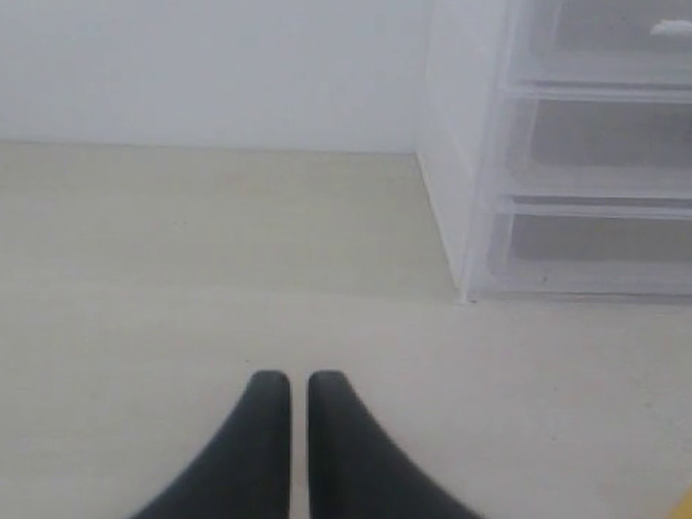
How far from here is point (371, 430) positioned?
9.4cm

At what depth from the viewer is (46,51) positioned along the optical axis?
2.015 feet

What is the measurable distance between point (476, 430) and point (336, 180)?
11.84 inches

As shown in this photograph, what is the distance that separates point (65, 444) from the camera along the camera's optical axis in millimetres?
350

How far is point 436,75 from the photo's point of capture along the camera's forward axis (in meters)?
0.58

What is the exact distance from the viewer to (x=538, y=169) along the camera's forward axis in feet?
1.45

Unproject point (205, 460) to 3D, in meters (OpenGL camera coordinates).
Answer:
(-0.017, -0.024, -0.085)

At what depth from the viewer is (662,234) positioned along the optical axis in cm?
46.2

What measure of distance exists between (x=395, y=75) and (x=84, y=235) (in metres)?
0.30

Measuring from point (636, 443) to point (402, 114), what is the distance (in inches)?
14.68

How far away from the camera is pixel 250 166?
2.092ft

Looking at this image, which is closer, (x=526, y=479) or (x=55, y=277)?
(x=526, y=479)

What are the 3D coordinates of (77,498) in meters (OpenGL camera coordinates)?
(-0.124, -0.110, -0.324)

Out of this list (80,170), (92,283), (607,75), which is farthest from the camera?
(80,170)

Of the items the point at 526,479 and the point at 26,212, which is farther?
the point at 26,212

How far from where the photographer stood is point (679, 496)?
349mm

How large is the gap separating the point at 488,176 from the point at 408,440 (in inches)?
6.61

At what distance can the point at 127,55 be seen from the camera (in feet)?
2.03

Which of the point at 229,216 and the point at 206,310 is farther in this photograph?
the point at 229,216

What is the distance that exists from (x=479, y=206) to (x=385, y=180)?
0.622 ft

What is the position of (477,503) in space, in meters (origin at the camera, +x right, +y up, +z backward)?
(0.061, -0.113, -0.336)

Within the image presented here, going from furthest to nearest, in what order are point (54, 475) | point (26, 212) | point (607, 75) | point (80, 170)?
point (80, 170), point (26, 212), point (607, 75), point (54, 475)

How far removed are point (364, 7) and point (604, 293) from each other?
308 mm
